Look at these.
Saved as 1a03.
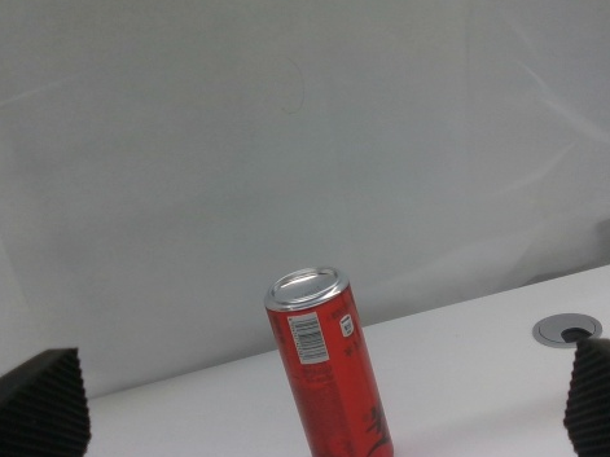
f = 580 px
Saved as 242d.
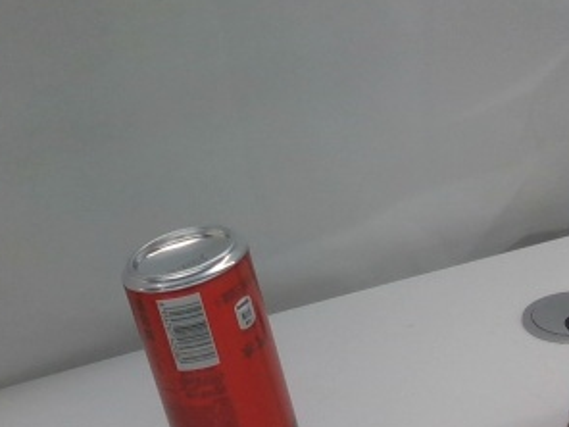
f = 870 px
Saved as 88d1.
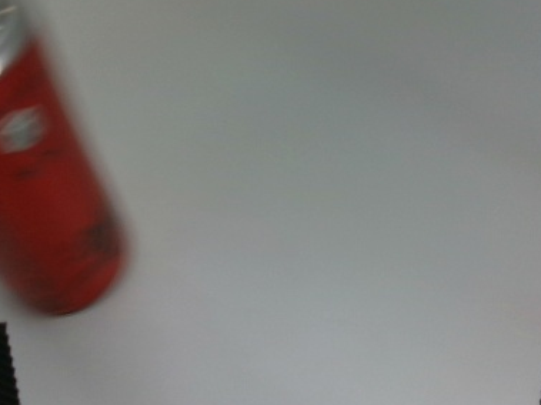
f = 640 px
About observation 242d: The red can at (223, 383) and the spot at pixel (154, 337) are 3 centimetres apart.
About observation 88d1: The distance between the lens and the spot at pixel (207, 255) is 29 centimetres.
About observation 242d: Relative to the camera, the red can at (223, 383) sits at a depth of 35 centimetres.
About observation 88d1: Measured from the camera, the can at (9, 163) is 21 centimetres away.
